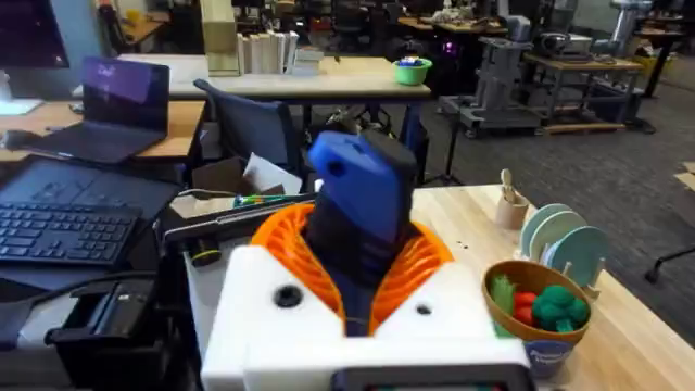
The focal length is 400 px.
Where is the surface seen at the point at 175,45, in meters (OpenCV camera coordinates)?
(-2.029, -1.660, 4.554)

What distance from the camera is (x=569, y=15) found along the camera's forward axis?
486.5 centimetres

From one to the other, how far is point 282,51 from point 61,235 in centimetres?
183.1

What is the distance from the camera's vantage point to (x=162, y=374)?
1.056ft

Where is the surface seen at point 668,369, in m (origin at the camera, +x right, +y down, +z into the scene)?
(0.439, 0.251, 0.551)

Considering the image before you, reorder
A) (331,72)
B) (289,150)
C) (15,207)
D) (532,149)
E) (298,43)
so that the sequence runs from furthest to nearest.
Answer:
1. (532,149)
2. (331,72)
3. (298,43)
4. (289,150)
5. (15,207)

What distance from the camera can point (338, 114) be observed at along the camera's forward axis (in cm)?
307.5

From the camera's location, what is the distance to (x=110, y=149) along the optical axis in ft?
4.302

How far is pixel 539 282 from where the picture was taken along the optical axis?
589 millimetres

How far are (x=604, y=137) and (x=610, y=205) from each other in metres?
1.611

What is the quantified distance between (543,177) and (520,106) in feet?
4.234

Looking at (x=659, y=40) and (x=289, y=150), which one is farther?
(x=659, y=40)

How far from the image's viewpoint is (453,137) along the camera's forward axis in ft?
7.946

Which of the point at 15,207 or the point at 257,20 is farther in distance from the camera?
the point at 257,20

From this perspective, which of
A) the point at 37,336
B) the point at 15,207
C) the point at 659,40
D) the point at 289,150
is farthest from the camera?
the point at 659,40

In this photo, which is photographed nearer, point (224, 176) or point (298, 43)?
point (224, 176)

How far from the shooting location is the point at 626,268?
84.44 inches

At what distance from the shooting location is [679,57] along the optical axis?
601.9 cm

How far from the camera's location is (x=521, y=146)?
3.700m

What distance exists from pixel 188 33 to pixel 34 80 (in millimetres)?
3136

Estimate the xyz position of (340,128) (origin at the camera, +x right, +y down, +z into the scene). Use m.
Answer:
(-0.090, -0.464, 3.025)

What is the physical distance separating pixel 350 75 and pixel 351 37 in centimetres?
248.5

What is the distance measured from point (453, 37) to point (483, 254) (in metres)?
4.040
